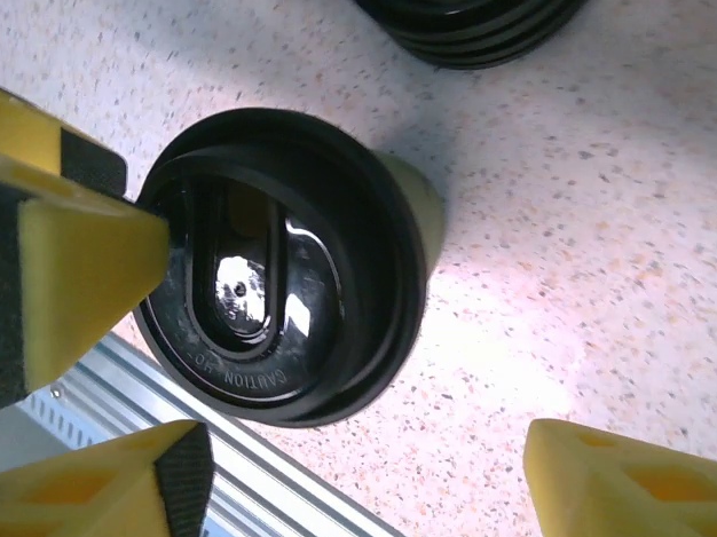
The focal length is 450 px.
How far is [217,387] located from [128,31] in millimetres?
227

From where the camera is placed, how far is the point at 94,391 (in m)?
0.34

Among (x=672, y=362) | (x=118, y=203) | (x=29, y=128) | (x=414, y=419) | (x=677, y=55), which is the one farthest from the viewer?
(x=414, y=419)

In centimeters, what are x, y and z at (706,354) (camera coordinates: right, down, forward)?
(14.3, 3.5, 18.1)

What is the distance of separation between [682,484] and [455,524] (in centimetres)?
21.0

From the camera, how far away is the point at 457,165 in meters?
0.20

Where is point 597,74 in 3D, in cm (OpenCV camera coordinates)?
(9.2, -7.5, 17.3)

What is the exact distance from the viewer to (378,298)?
0.11 meters

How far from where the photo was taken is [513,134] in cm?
18.9

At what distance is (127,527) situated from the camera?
0.207ft

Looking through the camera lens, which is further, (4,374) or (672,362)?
(672,362)

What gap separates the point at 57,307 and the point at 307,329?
5.0 cm

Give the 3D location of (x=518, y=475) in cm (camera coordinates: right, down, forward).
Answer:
(8.1, 10.6, 22.5)

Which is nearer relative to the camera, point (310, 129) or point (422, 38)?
point (310, 129)

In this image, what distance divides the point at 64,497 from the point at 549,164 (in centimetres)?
18.9

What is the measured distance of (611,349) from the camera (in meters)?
0.20

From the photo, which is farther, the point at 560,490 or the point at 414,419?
the point at 414,419

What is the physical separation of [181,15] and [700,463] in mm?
274

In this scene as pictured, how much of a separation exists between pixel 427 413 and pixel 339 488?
0.08 meters

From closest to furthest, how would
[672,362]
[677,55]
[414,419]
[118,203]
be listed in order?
[118,203]
[677,55]
[672,362]
[414,419]

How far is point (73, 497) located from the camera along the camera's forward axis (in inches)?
2.77

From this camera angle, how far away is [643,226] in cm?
17.9

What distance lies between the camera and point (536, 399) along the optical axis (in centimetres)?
21.2
